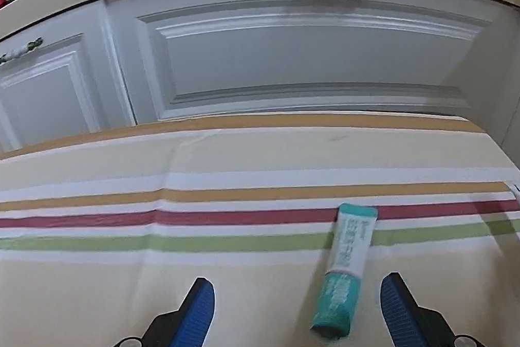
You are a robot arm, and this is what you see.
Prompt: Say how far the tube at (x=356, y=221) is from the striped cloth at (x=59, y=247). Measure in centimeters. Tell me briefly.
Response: Roughly 19.4 cm.

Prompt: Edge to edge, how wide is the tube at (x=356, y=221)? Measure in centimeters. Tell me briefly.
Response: 1.7 cm

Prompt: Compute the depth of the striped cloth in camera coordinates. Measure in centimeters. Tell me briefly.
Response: 16.5 cm or so.

